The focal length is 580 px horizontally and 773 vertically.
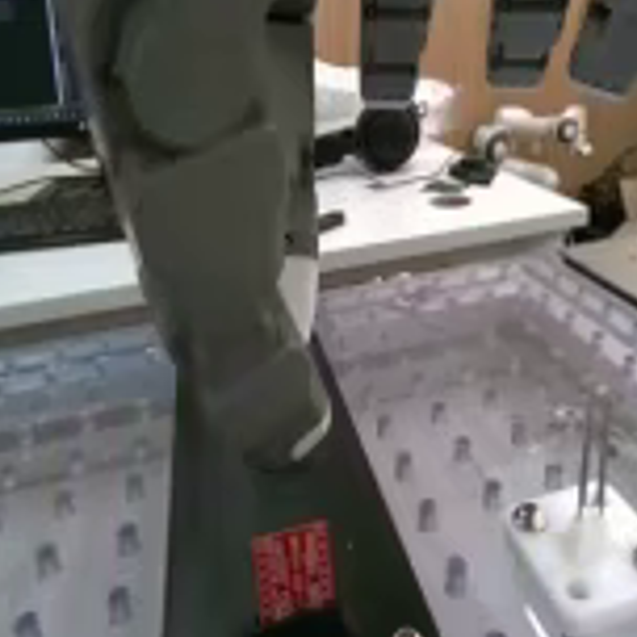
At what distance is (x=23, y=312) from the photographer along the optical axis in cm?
60.7

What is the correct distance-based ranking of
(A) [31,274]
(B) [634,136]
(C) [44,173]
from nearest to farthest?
(A) [31,274]
(C) [44,173]
(B) [634,136]

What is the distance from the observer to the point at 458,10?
252.6 cm

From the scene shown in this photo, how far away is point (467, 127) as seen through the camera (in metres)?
2.652

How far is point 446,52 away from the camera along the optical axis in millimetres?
2558

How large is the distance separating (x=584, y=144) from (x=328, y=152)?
204.6 cm

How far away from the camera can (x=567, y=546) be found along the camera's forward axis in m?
0.166

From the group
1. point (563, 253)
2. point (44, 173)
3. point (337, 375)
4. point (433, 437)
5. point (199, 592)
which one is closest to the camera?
point (199, 592)

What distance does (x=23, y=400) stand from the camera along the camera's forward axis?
0.295 meters

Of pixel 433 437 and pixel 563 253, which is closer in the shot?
pixel 433 437

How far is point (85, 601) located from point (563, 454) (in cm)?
16.9

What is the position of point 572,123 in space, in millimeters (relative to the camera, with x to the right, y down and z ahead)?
(1168, -678, 2515)

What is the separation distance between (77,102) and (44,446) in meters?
0.768

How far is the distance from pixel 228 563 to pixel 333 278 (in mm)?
525

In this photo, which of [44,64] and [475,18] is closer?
[44,64]

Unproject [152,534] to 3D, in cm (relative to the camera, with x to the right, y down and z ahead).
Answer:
(-5.6, 5.6, 20.7)

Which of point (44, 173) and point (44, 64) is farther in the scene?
point (44, 173)

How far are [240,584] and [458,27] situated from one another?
268.6cm

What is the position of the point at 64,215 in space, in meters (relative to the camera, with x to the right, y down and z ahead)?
(-0.341, -0.106, 0.815)

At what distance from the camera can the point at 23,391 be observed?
0.992ft

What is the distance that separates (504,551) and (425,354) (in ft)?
0.398

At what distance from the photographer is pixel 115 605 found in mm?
182

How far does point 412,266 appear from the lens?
71.1cm
